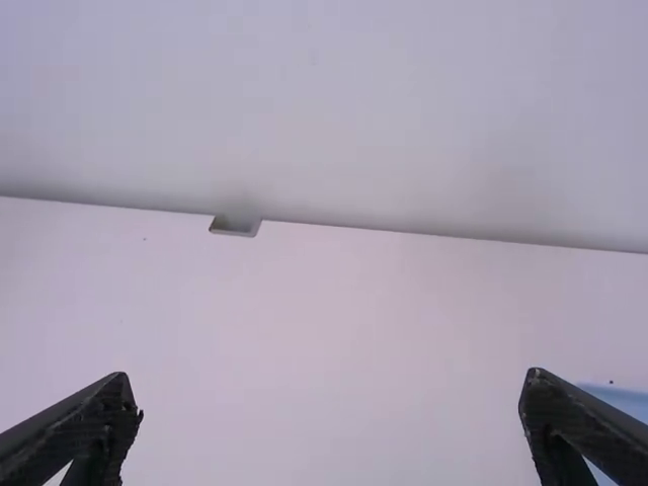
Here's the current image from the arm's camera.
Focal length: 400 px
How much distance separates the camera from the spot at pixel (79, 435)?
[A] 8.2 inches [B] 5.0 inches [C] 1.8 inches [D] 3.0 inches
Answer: D
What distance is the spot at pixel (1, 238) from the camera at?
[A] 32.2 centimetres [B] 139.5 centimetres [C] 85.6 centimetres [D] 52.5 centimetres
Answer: D
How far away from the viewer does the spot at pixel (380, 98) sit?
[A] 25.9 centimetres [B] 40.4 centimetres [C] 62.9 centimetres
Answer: B
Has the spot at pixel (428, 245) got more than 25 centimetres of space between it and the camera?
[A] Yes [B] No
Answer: A
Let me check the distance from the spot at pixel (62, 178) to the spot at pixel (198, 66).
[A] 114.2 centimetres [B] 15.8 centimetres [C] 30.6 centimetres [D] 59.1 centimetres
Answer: C
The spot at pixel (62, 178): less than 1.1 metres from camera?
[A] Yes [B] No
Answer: A
